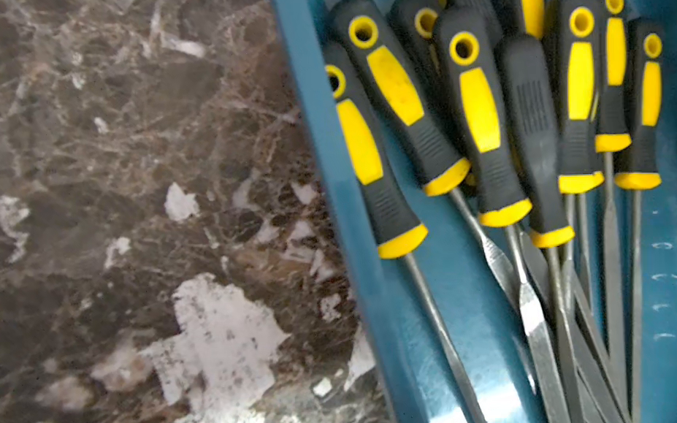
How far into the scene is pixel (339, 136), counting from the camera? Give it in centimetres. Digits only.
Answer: 9
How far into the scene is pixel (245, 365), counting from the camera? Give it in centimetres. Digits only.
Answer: 15
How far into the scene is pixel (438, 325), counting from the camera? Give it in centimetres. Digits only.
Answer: 15
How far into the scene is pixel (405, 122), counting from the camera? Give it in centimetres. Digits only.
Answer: 15
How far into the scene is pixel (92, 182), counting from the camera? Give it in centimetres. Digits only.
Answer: 15
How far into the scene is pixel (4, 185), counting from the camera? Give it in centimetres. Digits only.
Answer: 14
